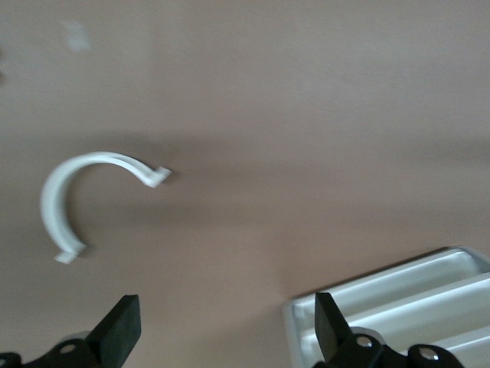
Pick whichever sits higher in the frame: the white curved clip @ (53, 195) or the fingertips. the white curved clip @ (53, 195)
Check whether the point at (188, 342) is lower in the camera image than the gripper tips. yes
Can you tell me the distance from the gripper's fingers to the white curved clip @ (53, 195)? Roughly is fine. approximately 13 inches
